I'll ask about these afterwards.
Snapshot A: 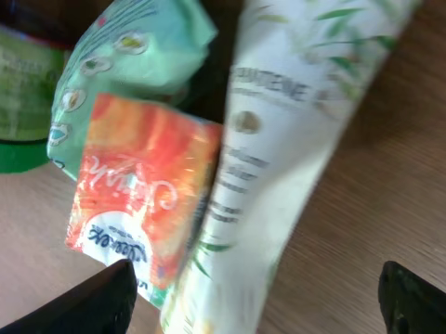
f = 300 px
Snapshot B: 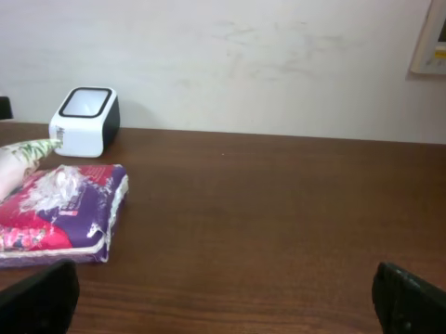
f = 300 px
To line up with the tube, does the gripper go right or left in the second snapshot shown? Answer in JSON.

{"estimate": "left"}

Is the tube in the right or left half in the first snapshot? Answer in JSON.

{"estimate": "right"}

